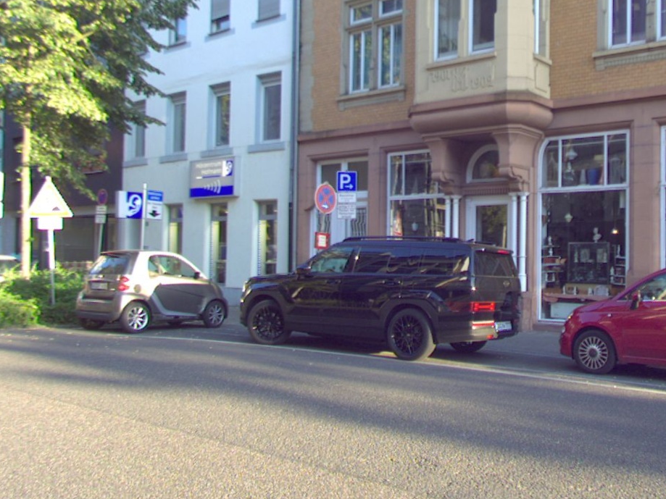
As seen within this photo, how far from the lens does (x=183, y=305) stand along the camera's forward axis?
14.8 metres

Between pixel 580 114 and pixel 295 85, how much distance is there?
27.3 feet

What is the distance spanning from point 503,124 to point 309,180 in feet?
21.6

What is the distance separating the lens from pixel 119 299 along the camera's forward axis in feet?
45.5

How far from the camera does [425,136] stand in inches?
589

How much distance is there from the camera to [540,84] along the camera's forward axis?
13651 mm

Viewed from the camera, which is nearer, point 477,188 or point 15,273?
point 477,188

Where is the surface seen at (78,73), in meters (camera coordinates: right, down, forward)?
(-6.07, -4.15, 18.29)

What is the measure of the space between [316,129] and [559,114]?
6818mm

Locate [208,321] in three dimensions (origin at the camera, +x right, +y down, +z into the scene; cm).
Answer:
(-247, 140, 1512)

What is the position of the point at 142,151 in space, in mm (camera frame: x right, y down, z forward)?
(-6219, -3170, 24902)

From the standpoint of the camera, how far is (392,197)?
56.1 feet

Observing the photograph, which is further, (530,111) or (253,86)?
(253,86)

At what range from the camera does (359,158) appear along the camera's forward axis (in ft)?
58.9

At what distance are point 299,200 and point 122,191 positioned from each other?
8498 millimetres

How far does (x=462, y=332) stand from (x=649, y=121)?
603 cm

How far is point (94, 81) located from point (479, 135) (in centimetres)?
954

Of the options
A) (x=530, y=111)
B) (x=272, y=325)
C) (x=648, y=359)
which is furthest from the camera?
(x=530, y=111)

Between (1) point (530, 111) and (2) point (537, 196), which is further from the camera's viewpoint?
(2) point (537, 196)

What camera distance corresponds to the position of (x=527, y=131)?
13.7 metres

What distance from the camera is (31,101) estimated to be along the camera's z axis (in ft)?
59.0

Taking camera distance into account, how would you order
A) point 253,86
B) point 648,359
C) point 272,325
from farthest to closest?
1. point 253,86
2. point 272,325
3. point 648,359

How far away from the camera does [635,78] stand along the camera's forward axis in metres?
12.8
